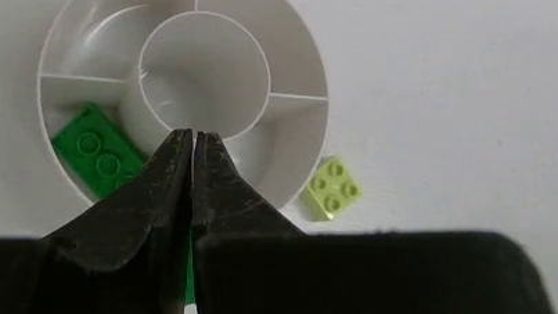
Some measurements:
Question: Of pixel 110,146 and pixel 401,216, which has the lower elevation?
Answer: pixel 401,216

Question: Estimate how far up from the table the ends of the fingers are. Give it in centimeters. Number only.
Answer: 20.1

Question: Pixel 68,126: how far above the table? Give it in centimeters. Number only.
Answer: 4.7

